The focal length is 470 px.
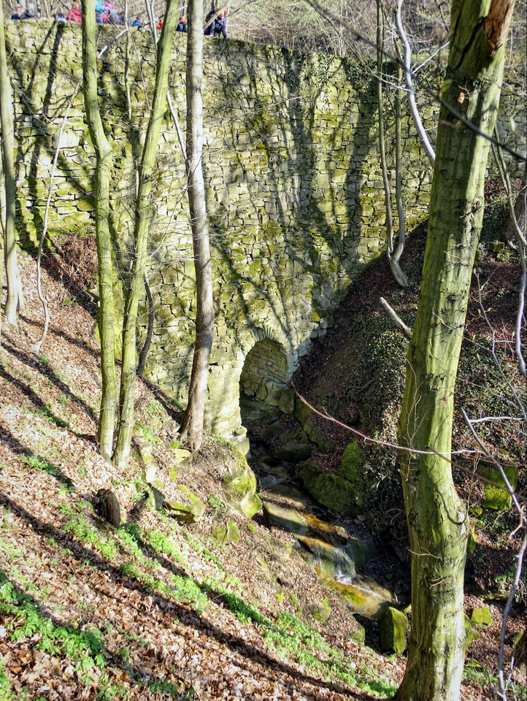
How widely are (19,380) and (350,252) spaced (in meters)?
8.42

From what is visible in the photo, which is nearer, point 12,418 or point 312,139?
point 12,418

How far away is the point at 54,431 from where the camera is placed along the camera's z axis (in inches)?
225

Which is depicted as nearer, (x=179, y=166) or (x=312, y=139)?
(x=179, y=166)

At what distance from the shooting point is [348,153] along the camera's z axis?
448 inches

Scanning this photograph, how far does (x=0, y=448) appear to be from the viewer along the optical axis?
191 inches

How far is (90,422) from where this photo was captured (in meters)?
6.48

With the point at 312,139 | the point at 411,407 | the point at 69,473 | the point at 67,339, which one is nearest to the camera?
the point at 411,407

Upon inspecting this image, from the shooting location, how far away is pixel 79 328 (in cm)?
807

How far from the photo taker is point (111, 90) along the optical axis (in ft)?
27.4

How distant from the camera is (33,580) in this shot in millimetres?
3734

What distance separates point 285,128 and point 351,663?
994 cm

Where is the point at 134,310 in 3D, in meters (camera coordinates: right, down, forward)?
(-1.56, -0.48, 5.73)

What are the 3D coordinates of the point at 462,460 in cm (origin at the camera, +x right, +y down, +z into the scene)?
(352, 194, 837)

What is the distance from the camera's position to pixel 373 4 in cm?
1352

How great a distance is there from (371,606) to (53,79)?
32.4ft

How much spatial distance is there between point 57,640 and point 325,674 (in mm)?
3130

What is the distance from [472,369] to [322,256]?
443cm

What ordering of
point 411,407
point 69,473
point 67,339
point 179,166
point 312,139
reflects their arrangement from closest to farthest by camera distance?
point 411,407, point 69,473, point 67,339, point 179,166, point 312,139

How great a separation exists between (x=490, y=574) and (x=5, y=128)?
9662 millimetres

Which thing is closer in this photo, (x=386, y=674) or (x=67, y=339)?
(x=386, y=674)

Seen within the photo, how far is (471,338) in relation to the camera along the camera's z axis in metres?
9.50

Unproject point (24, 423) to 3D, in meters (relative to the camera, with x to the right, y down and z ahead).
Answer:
(-2.74, 0.83, 5.43)
